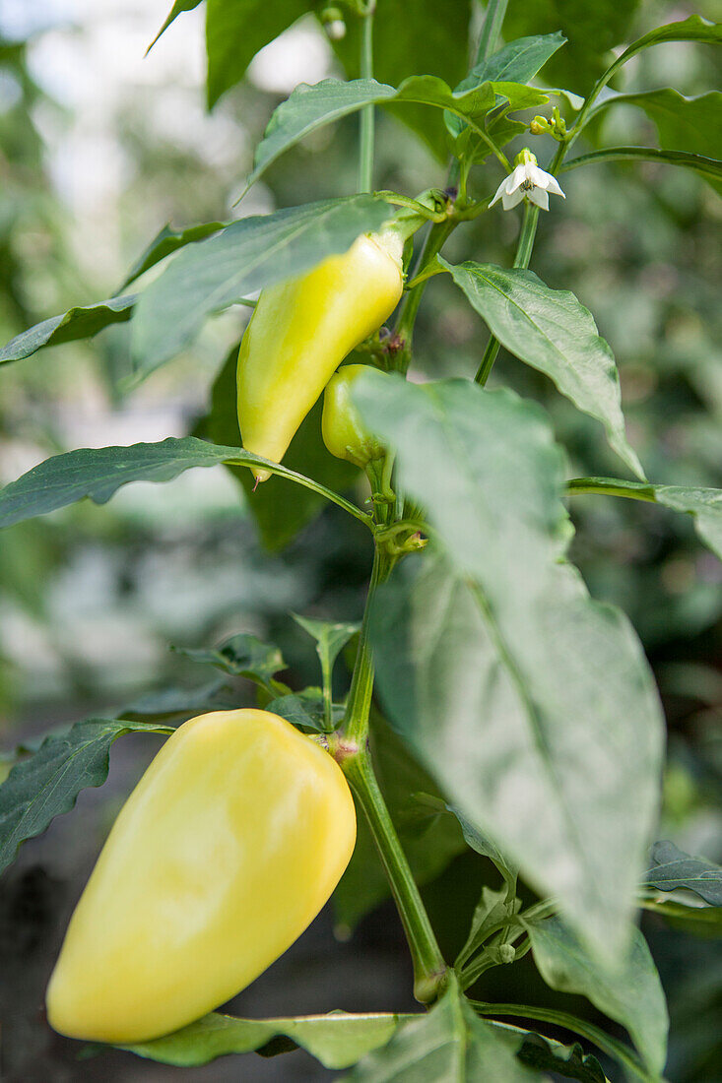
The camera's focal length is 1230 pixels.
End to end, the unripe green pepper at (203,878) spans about 3.9 in.
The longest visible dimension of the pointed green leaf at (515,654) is 5.2 in.
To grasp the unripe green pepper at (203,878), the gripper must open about 2.2 in.
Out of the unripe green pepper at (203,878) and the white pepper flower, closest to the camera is the unripe green pepper.
